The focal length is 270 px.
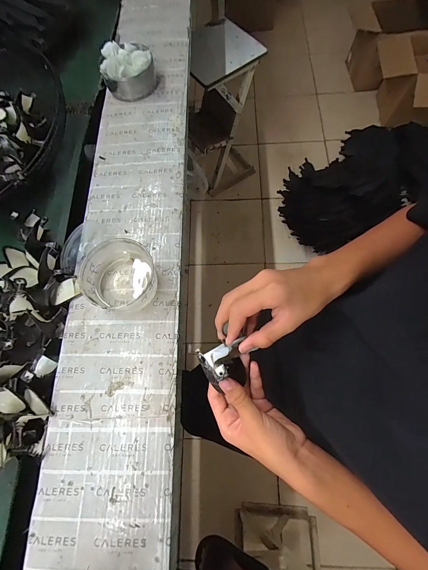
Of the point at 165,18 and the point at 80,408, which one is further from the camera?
the point at 165,18

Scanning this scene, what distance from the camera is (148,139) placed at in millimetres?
601

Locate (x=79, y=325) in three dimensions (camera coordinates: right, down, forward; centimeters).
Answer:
(-23.2, 7.0, 46.5)

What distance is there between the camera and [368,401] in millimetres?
270

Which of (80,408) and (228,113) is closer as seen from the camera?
(80,408)

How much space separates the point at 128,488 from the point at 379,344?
1.254ft

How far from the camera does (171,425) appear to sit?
40.7cm

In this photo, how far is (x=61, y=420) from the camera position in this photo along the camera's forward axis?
416mm

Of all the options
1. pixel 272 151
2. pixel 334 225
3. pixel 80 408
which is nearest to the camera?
pixel 80 408

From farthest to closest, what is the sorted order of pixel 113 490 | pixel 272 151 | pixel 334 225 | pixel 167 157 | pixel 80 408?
pixel 272 151 → pixel 334 225 → pixel 167 157 → pixel 80 408 → pixel 113 490

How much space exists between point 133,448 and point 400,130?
193.6cm

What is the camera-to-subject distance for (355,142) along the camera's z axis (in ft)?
4.822

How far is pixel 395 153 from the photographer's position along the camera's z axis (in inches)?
57.14

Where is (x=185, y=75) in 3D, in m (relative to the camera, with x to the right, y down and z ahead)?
(-0.071, -0.525, 0.672)

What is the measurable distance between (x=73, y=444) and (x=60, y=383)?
0.307 ft

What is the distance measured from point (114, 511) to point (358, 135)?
72.95 inches

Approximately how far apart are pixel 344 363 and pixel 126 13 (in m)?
1.066

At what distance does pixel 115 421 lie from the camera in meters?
0.411

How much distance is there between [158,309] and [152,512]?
0.945 ft

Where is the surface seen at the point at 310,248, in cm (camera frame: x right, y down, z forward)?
(48.1, -18.2, 134.5)

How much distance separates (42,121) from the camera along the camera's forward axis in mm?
580

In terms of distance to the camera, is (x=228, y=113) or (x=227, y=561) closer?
(x=227, y=561)

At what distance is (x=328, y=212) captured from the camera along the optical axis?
1.285m
